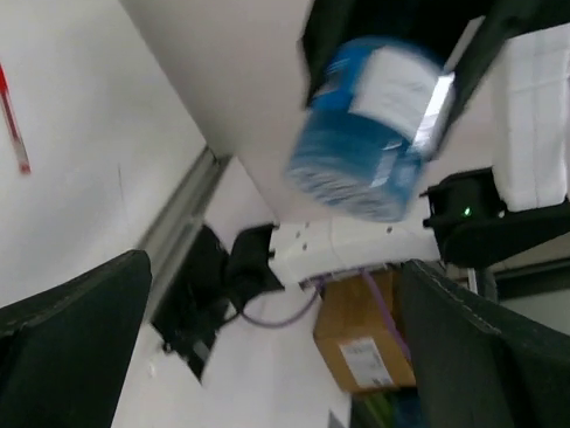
The point at x=40, y=174 is at a depth of forty-eight centimetres.
The direct distance between the point at x=32, y=427 and the point at x=536, y=163 works out to forty-three centimetres.
From where the picture was taken, the point at x=65, y=388 is about ten centimetres away.
The range offset of the point at x=536, y=163 beyond the point at x=328, y=69 is eighteen centimetres.
